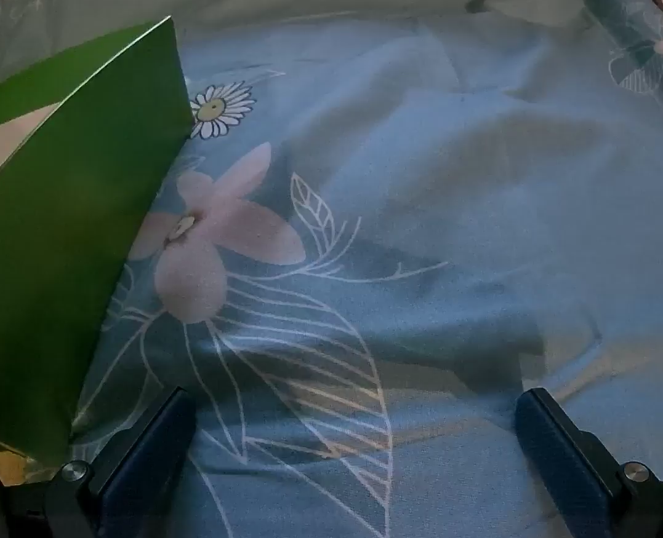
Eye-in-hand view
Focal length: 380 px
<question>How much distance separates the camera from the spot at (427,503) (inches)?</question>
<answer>3.3 inches</answer>
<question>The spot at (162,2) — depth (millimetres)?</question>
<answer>328 millimetres</answer>
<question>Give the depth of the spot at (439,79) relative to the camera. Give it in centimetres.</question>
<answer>22.2 centimetres</answer>
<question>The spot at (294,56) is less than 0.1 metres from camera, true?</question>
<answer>no</answer>
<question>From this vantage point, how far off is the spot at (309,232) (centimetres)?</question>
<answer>14.1 centimetres</answer>
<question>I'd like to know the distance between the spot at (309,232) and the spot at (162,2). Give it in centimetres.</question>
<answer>39.8 centimetres</answer>
